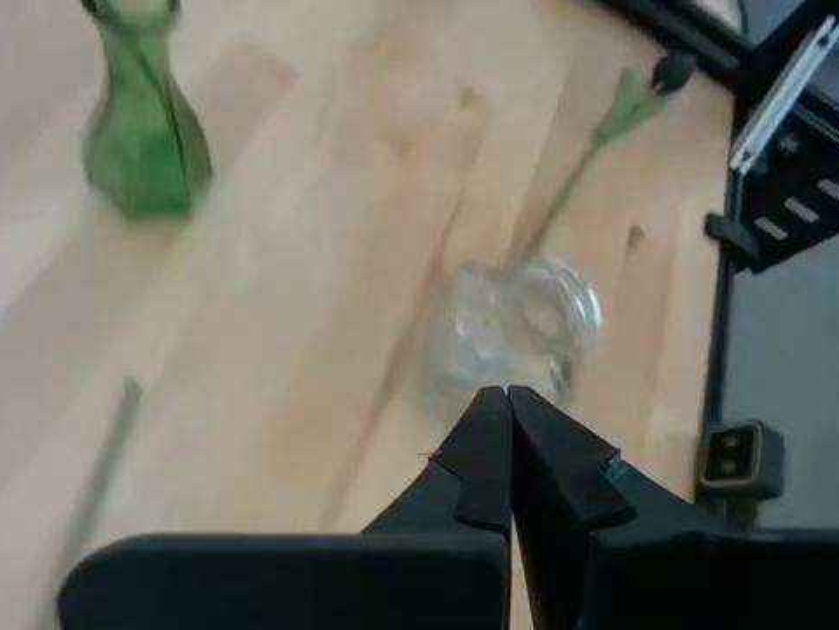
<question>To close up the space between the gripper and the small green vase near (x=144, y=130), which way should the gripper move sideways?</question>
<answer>left</answer>
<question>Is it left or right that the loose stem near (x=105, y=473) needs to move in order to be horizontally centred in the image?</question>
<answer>right</answer>
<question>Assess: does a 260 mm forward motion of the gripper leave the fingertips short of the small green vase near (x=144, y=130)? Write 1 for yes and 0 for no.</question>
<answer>0</answer>
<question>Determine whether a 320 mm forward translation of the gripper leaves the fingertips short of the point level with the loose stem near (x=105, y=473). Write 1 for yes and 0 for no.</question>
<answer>0</answer>
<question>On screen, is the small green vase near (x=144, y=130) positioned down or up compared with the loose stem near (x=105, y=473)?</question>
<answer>up</answer>
